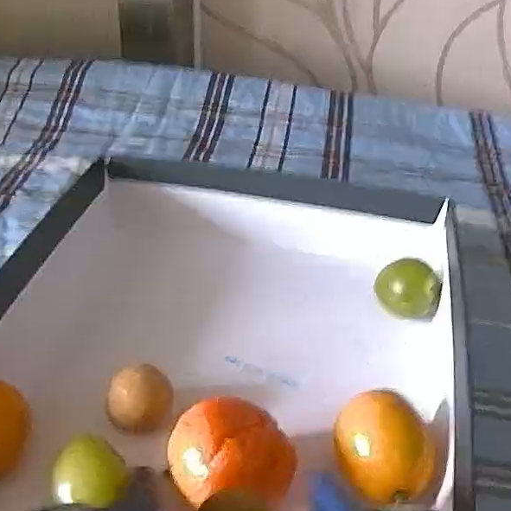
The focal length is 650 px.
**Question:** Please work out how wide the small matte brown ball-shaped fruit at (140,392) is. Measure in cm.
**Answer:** That'd be about 2.2 cm.

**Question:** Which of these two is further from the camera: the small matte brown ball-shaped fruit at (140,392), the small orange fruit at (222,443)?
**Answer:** It would be the small matte brown ball-shaped fruit.

